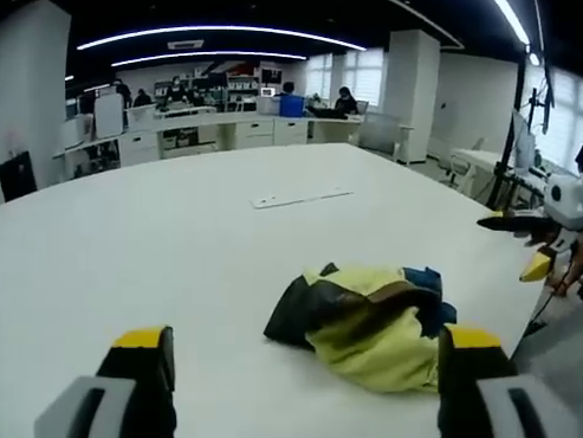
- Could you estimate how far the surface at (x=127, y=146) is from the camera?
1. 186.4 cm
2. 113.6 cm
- 1. 186.4 cm
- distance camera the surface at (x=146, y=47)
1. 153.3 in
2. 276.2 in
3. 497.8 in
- 1. 153.3 in
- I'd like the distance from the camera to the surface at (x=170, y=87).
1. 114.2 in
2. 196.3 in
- 2. 196.3 in
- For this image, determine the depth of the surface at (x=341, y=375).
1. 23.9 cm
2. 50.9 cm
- 1. 23.9 cm
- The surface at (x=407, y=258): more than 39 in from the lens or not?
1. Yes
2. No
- 2. No
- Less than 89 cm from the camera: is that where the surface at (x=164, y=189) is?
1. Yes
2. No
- 1. Yes
